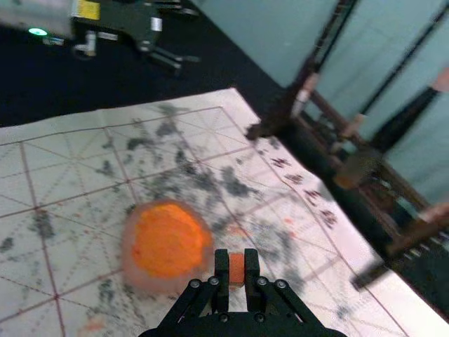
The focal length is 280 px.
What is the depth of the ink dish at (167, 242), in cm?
29.8
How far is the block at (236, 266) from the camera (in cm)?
14.4
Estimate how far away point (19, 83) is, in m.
0.40
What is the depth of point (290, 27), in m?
0.51
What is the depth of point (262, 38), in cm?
57.9
